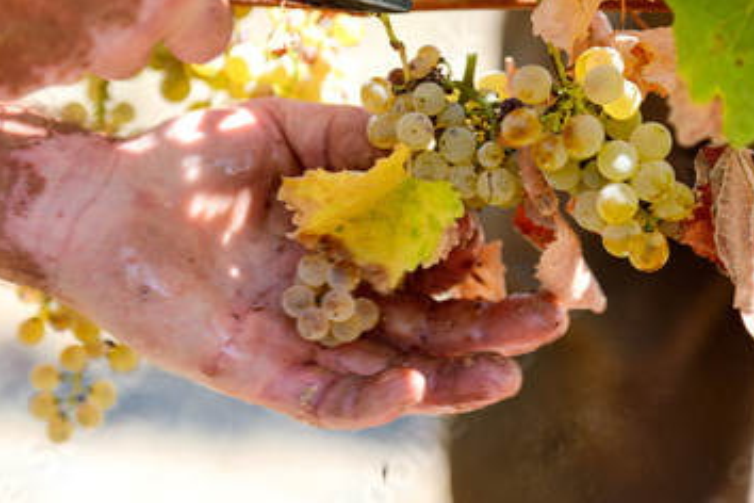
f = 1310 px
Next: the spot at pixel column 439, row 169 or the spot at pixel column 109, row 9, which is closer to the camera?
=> the spot at pixel column 109, row 9
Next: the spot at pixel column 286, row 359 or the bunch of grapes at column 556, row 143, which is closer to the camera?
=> the bunch of grapes at column 556, row 143
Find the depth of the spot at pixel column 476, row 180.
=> 0.536 m
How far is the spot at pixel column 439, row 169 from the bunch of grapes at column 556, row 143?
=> 0.056 m
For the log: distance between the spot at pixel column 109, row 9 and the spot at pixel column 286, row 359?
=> 0.233 m
